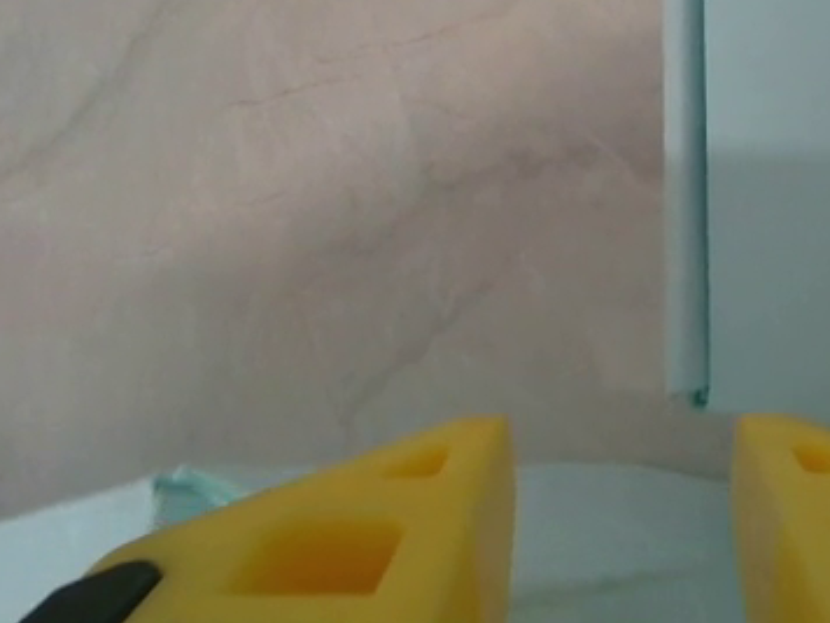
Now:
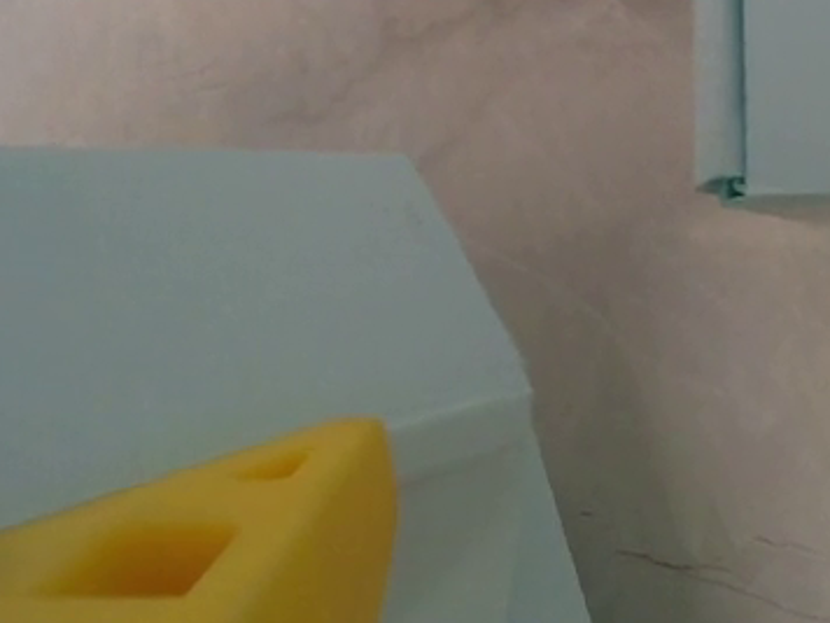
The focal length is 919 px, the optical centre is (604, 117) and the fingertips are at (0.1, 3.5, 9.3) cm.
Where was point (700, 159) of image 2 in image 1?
[670, 376]
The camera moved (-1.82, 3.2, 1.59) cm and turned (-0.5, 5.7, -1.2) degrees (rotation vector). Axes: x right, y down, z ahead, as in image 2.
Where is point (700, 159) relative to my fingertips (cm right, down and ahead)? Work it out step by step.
Match in image 1: (670, 376)
Lens distortion: small
With the camera's turn undone = (670, 376) rotated by (0.5, -5.7, 1.2) degrees = (573, 367)
Shift in y = 367 - 159 = 208 px
Pixels from centre = 367 - 117 = 250 px
Depth = (focal length * move down - pixels from centre * move ahead) / shift = (919 * 3.2 - 250 * 1.59) / 208 = (2940.8 - 397.5) / 208 = 2543.3 / 208 = 12.2 cm
Right of the camera = (x - centre x) * depth / focal length = (700 - 604) * 12.2 / 919 = 1.3 cm
Down from the camera = (y - centre y) * depth / focal length = (159 - 117) * 12.2 / 919 = 0.6 cm
From the fingertips = (right, down, depth) - fingertips = (1.3, 0.6, 12.2) - (0.1, 3.5, 9.3) = (1.2, -2.9, 2.9) cm
Is that point where the fingertips would close? no
